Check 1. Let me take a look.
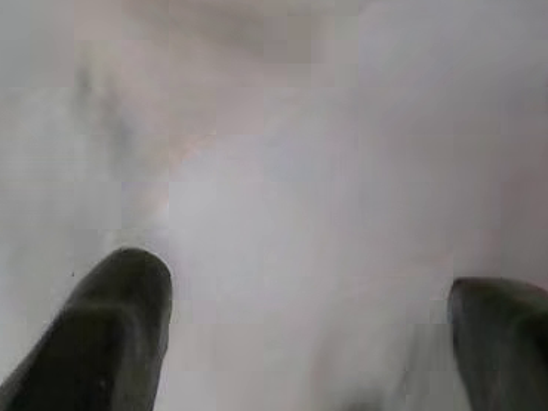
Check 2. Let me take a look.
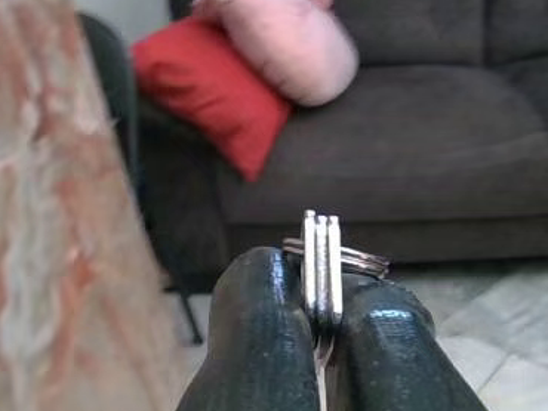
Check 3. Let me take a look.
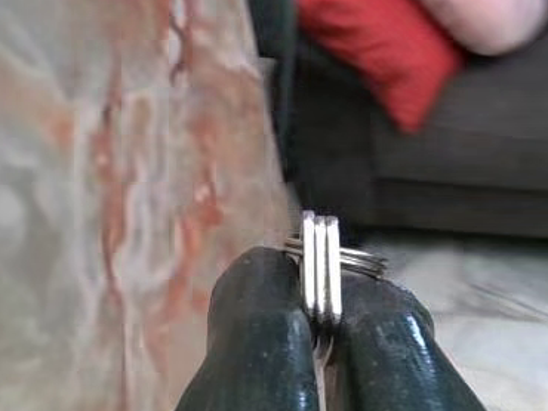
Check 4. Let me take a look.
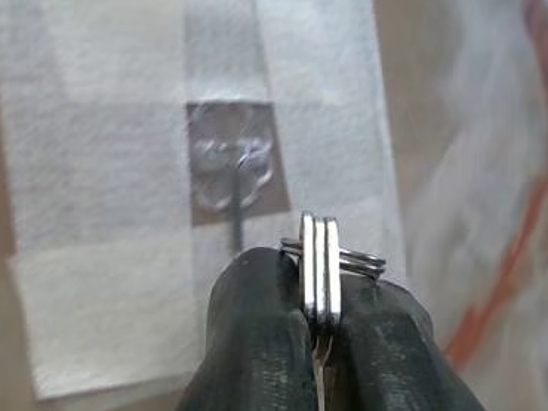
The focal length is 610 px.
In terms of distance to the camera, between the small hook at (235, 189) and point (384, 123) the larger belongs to point (384, 123).
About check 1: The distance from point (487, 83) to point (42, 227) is 0.57 metres.
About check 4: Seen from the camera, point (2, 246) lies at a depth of 0.11 metres.
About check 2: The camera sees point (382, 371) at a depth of 0.07 metres.
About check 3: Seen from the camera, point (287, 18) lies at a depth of 0.97 metres.
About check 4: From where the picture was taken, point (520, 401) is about 0.20 metres away.
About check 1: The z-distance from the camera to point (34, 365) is 0.06 metres.
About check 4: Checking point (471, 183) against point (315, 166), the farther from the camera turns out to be point (471, 183).
